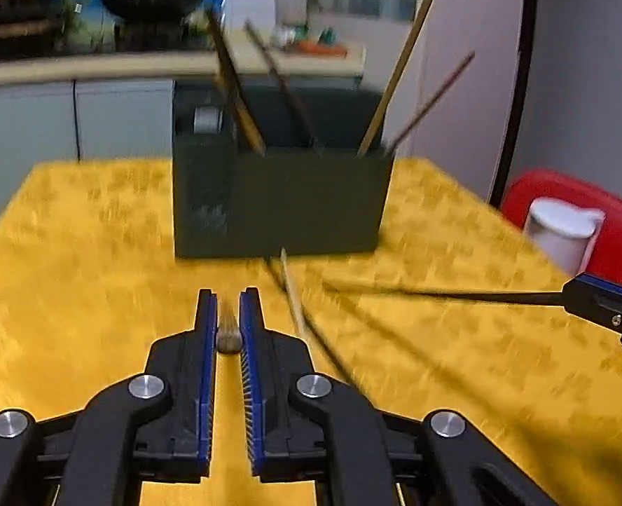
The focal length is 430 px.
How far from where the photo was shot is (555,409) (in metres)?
0.293

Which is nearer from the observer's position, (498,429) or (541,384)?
(498,429)

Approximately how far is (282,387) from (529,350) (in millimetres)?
344

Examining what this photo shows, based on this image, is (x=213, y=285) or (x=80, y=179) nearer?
(x=213, y=285)

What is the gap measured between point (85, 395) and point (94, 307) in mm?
98

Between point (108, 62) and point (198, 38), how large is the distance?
440 mm

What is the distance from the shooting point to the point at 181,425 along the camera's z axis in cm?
7.1

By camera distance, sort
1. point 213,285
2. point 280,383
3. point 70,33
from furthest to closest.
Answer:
point 70,33 > point 213,285 > point 280,383

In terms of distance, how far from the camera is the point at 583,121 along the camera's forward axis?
1796 mm

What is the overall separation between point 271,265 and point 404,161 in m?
0.405

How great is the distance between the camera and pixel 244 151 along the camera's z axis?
0.358 m

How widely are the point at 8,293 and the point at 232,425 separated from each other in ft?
0.768

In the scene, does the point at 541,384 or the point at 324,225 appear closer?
the point at 541,384

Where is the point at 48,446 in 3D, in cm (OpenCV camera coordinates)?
(-4.5, 3.7, 6.2)

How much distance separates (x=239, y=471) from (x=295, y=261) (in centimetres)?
23.5

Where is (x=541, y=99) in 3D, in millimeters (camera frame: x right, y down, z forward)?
(1298, -760, 2009)

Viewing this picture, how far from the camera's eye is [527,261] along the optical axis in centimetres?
48.2

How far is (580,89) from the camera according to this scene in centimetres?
176.5

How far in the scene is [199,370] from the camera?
0.277 feet

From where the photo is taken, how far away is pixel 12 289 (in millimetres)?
320

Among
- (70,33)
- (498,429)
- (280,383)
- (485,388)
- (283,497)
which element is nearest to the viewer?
(280,383)

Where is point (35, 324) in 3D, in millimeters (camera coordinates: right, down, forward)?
(-217, 65, 294)

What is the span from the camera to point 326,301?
1.262 ft
